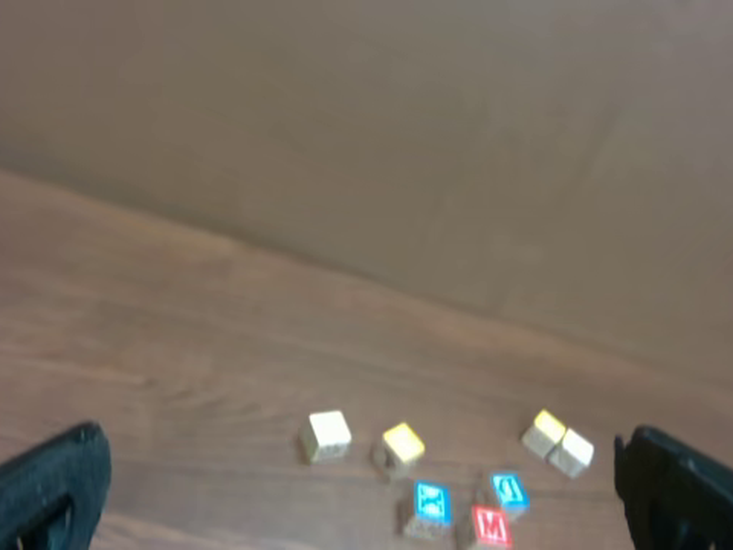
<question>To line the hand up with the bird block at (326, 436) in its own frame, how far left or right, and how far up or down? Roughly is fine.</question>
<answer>Shift 1 inch left and 9 inches down.</answer>
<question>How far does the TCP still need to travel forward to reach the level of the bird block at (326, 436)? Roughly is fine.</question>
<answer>That'd be 10 inches.</answer>
